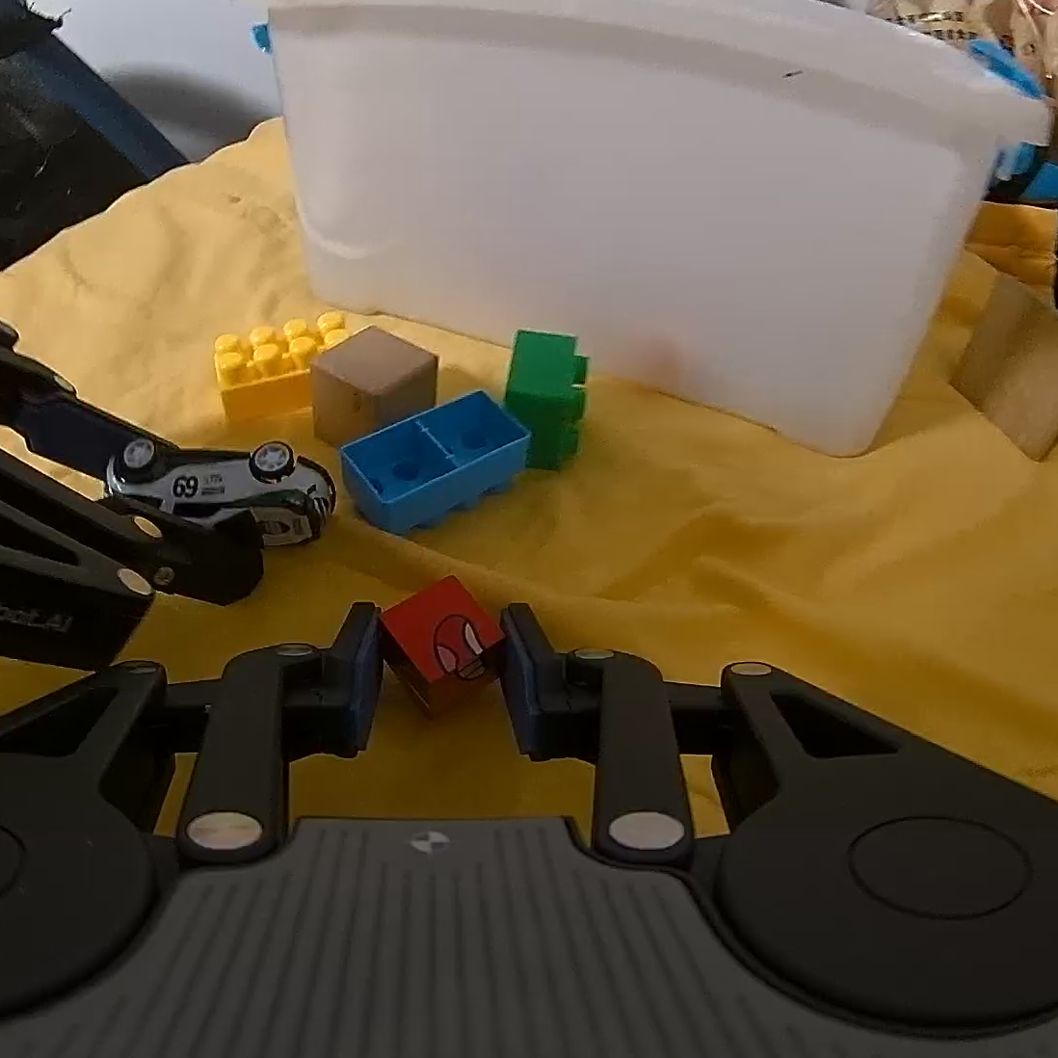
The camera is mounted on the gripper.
Would the yellow brick seen at <258, 368> need a longer hook than the wooden block seen at <440, 650> to pull it in to the camera? yes
Pushing the white plastic tub seen at <729, 185> leftward: does that bring it nearer the image centre? yes
Suppose you tipped the photo onto its side so its top edge faced right. Which of the wooden block seen at <440, 650> or the blue plastic brick seen at <409, 472> would sit nearer the left edge? the wooden block
